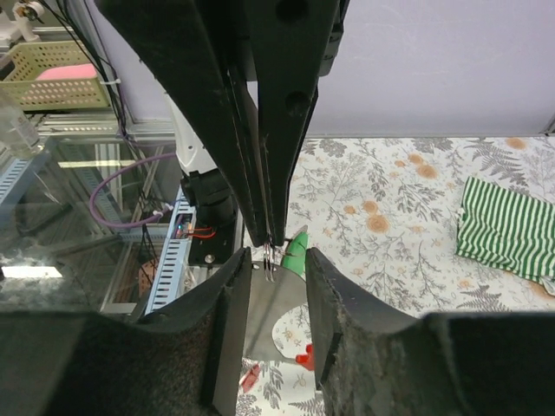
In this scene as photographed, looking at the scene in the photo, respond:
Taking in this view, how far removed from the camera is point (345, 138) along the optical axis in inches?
29.68

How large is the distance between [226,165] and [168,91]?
0.03 meters

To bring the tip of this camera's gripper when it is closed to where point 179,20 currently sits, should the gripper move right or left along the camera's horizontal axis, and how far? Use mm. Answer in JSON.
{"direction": "left", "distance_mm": 22}

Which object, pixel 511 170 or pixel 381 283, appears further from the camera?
pixel 511 170

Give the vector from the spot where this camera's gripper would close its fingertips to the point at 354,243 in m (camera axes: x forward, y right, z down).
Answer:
(0.419, 0.124, 0.035)

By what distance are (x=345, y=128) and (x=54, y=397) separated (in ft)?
2.74

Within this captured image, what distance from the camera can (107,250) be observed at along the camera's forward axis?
1.867 ft

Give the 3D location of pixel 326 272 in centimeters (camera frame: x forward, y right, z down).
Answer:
(11.1, 1.5, 2.0)

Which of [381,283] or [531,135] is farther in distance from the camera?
[531,135]

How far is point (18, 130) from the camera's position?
67.6cm

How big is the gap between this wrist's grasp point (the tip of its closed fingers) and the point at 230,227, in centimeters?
44.0

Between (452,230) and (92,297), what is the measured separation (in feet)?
1.95

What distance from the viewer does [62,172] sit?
0.70 m

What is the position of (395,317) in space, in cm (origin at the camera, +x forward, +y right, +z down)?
(7.5, 2.6, 2.4)

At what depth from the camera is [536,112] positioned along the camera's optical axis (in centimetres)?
78.0

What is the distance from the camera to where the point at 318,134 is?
78.9 centimetres

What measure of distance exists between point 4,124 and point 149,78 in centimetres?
29.3

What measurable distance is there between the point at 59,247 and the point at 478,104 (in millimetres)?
903

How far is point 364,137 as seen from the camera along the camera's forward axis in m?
0.76

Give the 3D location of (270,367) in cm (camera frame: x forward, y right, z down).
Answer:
(44.3, -1.3, 20.4)

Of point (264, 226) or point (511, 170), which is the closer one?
point (264, 226)

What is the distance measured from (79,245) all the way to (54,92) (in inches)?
18.43

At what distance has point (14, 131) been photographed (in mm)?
673

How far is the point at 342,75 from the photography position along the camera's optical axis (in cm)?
71.8

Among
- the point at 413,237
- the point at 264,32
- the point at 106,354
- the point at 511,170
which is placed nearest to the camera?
the point at 106,354

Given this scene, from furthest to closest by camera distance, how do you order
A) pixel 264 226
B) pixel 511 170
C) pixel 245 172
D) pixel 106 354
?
pixel 511 170, pixel 264 226, pixel 245 172, pixel 106 354

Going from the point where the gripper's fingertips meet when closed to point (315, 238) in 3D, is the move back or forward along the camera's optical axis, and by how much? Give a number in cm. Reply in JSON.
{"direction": "forward", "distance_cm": 42.7}
